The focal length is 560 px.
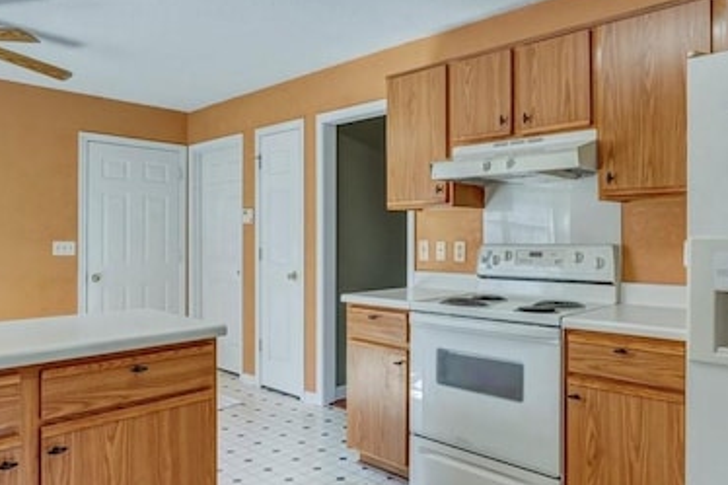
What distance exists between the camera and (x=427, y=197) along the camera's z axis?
302 centimetres

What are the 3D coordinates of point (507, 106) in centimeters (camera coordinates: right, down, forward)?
(70, -66, 267)

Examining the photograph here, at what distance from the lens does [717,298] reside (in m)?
1.60

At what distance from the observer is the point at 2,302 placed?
4.47 metres

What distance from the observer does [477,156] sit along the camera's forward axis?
2.71 metres

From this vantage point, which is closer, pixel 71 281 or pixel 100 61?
pixel 100 61

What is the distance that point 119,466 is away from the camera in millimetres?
1873

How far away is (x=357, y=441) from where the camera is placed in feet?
10.1

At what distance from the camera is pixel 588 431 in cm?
209

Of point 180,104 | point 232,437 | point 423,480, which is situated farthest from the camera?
point 180,104

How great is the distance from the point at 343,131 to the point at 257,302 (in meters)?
1.58

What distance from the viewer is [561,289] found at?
2.73m

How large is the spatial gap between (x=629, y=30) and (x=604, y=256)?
100 centimetres

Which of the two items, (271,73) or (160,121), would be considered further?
(160,121)

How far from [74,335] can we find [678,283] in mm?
2349

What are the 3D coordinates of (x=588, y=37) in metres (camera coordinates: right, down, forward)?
(0.99, -0.89, 2.37)

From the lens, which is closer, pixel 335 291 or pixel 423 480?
pixel 423 480

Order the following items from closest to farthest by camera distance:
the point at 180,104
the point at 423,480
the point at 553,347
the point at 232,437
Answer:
the point at 553,347 → the point at 423,480 → the point at 232,437 → the point at 180,104

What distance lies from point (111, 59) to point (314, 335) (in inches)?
93.2

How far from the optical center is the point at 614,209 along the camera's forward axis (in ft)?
8.47

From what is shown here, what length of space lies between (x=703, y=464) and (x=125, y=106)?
4994 millimetres

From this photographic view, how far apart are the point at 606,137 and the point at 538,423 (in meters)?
1.23

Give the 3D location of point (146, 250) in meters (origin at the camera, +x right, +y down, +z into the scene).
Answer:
(-1.93, 0.06, 5.17)
